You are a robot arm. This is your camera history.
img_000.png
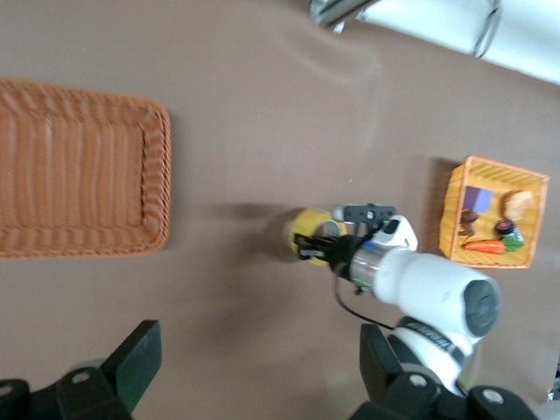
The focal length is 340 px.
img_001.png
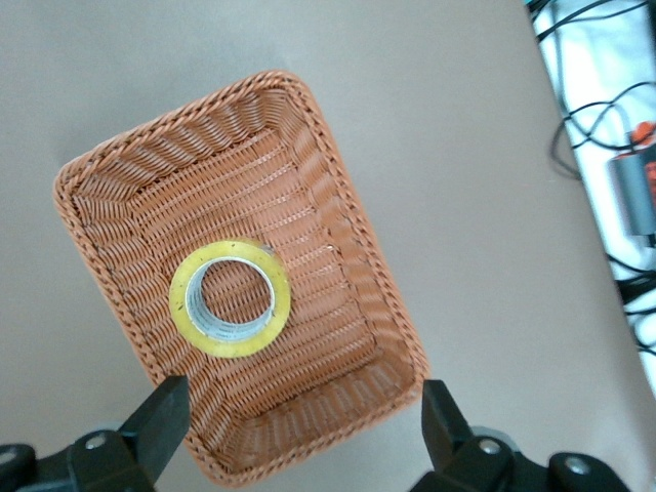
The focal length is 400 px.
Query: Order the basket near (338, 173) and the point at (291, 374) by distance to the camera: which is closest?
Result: basket near (338, 173)
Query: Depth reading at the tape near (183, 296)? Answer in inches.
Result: 14.6
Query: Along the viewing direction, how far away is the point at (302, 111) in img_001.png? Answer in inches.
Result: 13.9
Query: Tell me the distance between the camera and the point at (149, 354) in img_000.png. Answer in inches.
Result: 5.4
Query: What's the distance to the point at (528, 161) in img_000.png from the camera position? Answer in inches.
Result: 40.8
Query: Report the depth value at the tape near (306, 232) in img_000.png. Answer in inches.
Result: 25.4
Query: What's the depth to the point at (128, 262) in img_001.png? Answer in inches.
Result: 15.1
